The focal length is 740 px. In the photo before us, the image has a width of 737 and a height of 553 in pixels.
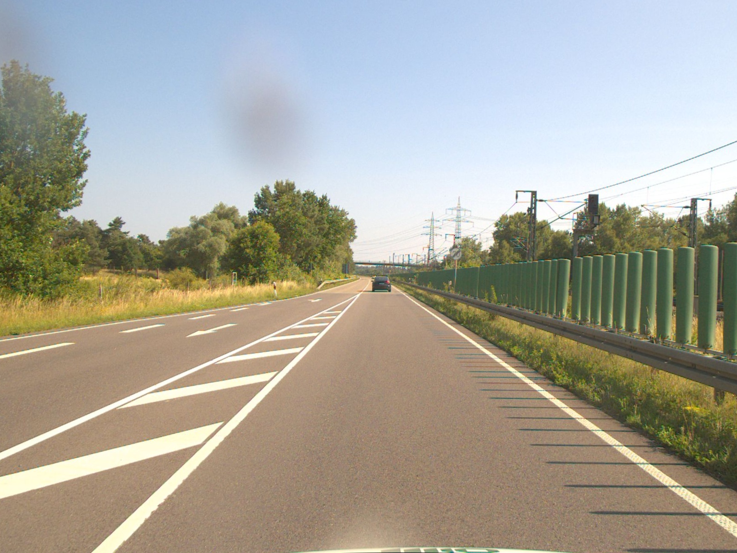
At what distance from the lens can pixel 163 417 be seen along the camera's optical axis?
808 cm

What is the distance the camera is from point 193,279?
40238 millimetres

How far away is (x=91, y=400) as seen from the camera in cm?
912

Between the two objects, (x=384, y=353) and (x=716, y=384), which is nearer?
(x=716, y=384)

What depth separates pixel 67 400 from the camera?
904cm

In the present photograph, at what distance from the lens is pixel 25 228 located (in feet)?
86.5

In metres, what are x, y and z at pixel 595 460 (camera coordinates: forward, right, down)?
(6.28, 1.93, 1.49)

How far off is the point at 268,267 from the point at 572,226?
2434cm

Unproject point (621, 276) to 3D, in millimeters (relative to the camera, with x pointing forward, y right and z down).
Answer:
(12166, 4187, -4)

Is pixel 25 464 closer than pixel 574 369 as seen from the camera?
Yes

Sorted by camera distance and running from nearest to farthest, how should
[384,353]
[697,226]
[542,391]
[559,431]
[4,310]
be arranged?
[559,431]
[542,391]
[384,353]
[4,310]
[697,226]

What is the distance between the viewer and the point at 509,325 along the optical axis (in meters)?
21.0

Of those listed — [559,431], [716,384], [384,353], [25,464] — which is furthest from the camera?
[384,353]

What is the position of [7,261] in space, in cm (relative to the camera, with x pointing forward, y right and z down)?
(2381, -1131, -44)

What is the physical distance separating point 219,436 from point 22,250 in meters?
20.4

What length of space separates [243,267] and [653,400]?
52635 mm

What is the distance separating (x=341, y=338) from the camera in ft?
58.8

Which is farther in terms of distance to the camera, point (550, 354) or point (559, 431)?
point (550, 354)

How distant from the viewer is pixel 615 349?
1124 centimetres

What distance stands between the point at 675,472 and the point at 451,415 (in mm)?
2765

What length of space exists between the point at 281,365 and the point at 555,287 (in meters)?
7.17

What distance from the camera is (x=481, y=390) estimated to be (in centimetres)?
1008

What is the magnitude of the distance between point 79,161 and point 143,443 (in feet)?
74.3
